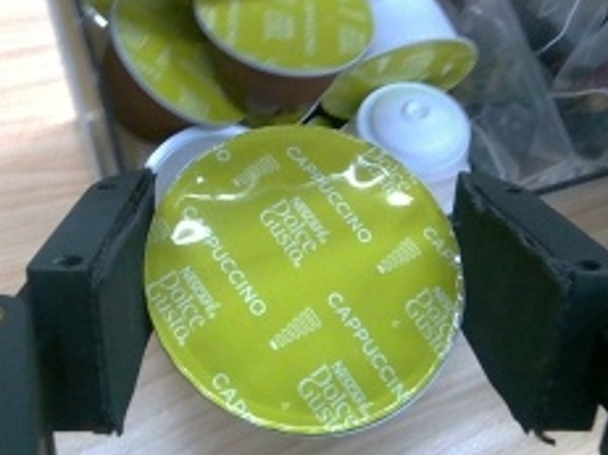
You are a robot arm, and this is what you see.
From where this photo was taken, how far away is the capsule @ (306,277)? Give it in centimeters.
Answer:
8cm
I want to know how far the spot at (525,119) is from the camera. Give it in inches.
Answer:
8in
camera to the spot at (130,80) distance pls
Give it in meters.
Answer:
0.16m
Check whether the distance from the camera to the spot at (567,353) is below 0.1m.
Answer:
yep
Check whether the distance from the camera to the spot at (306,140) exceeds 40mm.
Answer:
yep
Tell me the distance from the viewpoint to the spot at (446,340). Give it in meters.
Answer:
0.09m
